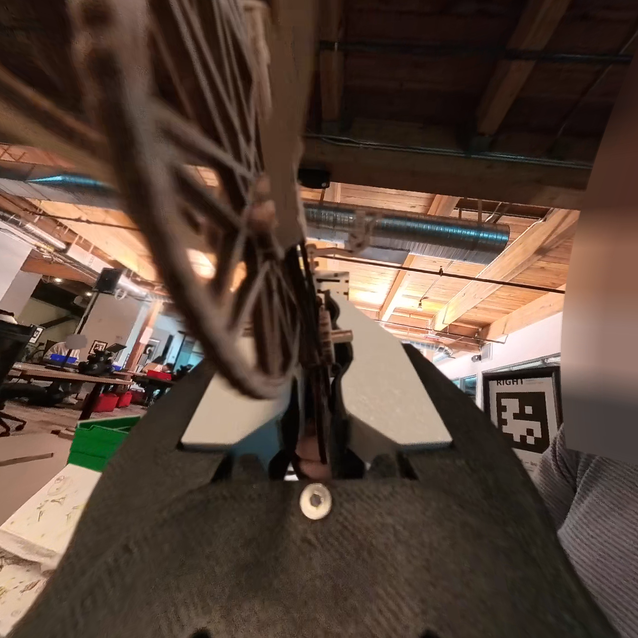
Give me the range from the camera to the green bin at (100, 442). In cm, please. Looking through the camera, the green bin at (100, 442) is about 50.5 cm away.
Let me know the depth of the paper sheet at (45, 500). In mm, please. The camera is separated from the paper sheet at (45, 500) by 359 mm.
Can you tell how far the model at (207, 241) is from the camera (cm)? The model at (207, 241) is at a depth of 4.8 cm.
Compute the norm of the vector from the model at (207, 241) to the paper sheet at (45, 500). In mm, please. The estimated distance from the paper sheet at (45, 500) to the model at (207, 241) is 532 mm.
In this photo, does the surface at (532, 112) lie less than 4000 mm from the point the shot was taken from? yes
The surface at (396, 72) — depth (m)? The z-distance from the camera to the surface at (396, 72) is 2.113 m.
